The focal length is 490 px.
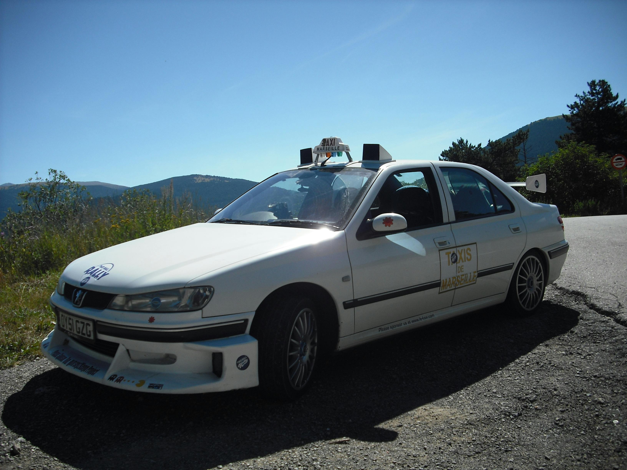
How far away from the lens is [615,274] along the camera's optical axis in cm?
611

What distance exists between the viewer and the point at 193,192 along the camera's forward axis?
9.90 meters

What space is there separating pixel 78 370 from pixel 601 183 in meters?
25.8

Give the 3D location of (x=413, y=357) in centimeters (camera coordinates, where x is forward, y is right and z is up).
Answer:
(395, 82, -100)

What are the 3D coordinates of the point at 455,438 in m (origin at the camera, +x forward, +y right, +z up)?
(2.68, 0.78, -1.12)

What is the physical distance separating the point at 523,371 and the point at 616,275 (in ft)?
10.9

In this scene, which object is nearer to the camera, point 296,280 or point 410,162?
point 296,280

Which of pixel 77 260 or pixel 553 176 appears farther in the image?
pixel 553 176

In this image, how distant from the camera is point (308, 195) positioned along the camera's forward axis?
3.97 m

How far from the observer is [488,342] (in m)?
4.28

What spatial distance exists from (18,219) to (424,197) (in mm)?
10749

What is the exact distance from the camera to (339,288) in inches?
129

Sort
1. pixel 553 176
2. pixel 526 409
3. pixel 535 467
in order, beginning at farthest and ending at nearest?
pixel 553 176, pixel 526 409, pixel 535 467

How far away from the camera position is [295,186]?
13.7ft

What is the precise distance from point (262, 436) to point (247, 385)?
11.8 inches

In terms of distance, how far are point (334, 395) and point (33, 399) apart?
199 centimetres

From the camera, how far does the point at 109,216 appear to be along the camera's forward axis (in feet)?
28.9

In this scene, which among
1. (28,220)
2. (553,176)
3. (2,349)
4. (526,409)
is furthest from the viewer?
(553,176)

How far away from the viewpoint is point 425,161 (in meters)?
4.38

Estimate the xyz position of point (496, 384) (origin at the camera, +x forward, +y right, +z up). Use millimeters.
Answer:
(3391, 1281, -1048)

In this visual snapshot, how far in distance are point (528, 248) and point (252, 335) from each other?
3.17 metres

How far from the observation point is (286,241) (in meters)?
3.21

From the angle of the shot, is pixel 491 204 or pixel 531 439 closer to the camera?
pixel 531 439
